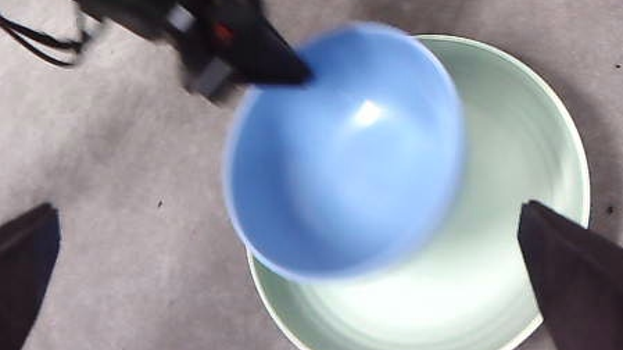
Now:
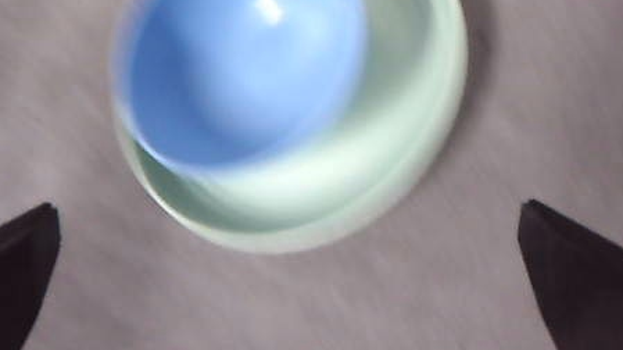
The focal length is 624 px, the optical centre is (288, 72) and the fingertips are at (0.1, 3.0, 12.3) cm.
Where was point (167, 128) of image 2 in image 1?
[260, 217]
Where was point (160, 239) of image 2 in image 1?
out of view
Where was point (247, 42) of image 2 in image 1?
[347, 143]
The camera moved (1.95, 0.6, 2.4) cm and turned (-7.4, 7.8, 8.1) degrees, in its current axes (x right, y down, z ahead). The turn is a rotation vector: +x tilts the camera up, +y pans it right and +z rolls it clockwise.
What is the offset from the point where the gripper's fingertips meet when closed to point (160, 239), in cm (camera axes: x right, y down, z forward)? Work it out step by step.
Match in image 1: out of view, so can't triangulate
Depth ≈ 36.3 cm
Right of the camera = (x - centre x) * depth / focal length = (160 - 288) * 36.3 / 624 = -7.4 cm
Down from the camera = (y - centre y) * depth / focal length = (239 - 72) * 36.3 / 624 = 9.7 cm
Offset = (right, down, depth) - fingertips = (-7.4, 9.7, 36.3) - (0.1, 3.0, 12.3) = (-7.5, 6.7, 24.0) cm
Is that point where the fingertips would close? no
